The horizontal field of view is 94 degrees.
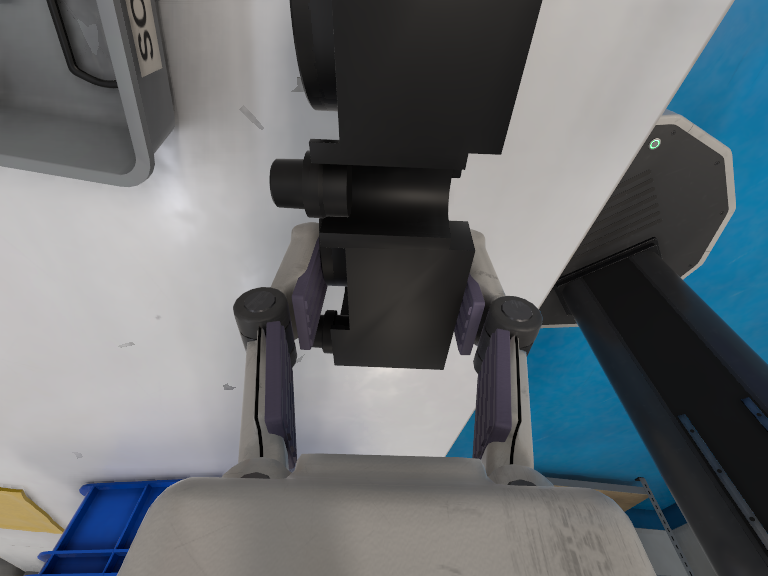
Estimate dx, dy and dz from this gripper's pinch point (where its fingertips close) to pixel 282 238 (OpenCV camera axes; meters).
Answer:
(-0.069, -0.027, 0.104)

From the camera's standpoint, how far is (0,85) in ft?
0.595

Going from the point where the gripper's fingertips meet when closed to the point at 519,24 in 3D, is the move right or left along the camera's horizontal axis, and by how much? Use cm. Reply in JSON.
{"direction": "right", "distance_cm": 2.3}

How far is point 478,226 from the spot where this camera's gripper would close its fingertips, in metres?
0.117

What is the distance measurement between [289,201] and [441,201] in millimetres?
44

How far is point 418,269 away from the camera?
0.107 meters

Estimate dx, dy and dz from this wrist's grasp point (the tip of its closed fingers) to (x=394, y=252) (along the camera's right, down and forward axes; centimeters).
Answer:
(0.2, -0.4, -3.3)

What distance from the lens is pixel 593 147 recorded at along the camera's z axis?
19.9 centimetres

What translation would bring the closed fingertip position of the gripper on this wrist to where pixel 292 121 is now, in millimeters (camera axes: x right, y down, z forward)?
(-50, -83, 56)

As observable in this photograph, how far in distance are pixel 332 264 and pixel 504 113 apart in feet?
0.235

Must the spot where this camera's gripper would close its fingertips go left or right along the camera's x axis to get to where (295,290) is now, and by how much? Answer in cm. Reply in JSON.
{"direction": "left", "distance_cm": 2.8}

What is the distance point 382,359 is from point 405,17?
108 mm

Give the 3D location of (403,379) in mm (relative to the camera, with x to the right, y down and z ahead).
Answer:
(18, 86, 337)

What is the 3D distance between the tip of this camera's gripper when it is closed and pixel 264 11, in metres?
0.134

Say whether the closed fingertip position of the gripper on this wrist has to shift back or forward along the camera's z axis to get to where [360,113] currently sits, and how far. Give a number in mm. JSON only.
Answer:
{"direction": "back", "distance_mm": 59}

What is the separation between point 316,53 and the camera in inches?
3.21

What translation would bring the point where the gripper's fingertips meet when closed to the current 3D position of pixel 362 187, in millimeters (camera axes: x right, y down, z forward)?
(-8, -23, -31)

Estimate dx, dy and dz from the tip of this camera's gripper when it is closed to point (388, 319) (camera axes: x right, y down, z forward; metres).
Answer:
(0.000, 0.017, -0.013)

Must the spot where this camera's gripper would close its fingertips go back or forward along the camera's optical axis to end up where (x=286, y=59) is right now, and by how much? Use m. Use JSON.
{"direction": "forward", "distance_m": 0.038}

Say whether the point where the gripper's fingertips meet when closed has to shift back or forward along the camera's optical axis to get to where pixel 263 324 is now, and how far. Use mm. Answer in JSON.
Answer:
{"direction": "back", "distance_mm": 39}
